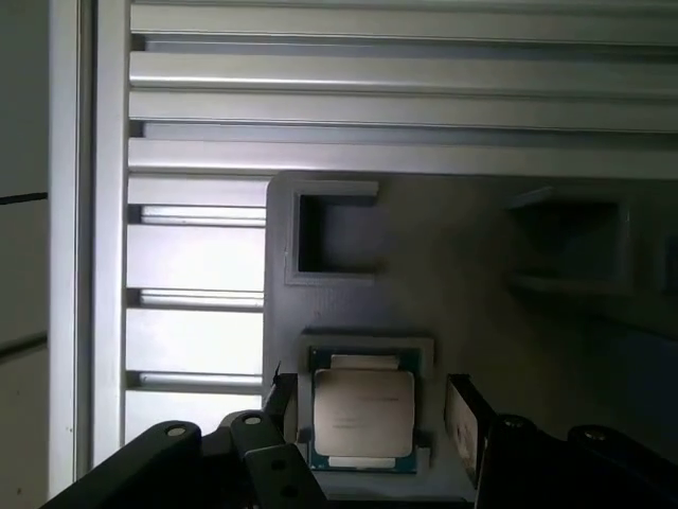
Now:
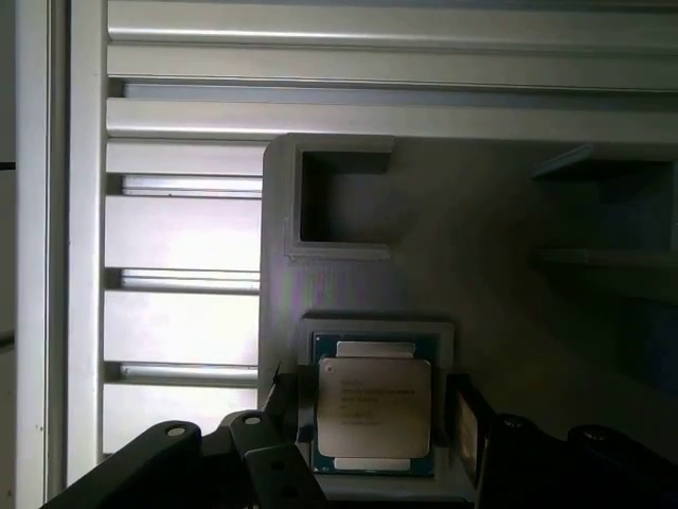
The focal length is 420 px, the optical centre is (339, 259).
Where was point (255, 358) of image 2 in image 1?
[260, 368]
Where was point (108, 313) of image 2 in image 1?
[129, 328]
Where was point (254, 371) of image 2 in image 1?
[259, 379]
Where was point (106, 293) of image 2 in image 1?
[127, 310]
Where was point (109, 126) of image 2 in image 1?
[130, 163]
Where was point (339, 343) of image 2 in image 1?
[333, 356]
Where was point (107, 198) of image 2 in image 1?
[128, 227]
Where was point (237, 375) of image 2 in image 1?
[244, 383]
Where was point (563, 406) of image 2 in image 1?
[532, 411]
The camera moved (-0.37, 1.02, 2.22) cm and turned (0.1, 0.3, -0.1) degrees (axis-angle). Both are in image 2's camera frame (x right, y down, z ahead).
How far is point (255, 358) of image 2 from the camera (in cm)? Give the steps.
Match in image 1: (260, 368)
Lens distortion: small
Corrected for the turn = (260, 368) rotated by (-0.1, -0.3, 0.1) degrees = (257, 369)
Disparity in y = 369 - 358 = 11 px
Pixels from centre = 369 - 259 = 110 px
Depth = (focal length · move down - pixels from centre · move ahead) / disparity = (420 · 1.02 - 110 · 2.22) / 11 = (428.4 - 244.2) / 11 = 184.2 / 11 = 16.7 cm
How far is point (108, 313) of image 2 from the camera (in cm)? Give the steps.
Match in image 1: (129, 328)
Lens distortion: small
Corrected for the turn = (129, 328) rotated by (-0.1, -0.3, 0.1) degrees = (126, 329)
Disparity in x = 126 - 108 = 18 px
Pixels from centre = 126 - 339 = -213 px
Depth = (focal length · move right - pixels from centre · move ahead) / disparity = (420 · (-0.37) - (-213) · 2.22) / 18 = (-155.4 - (-472.86)) / 18 = 317.46 / 18 = 17.6 cm
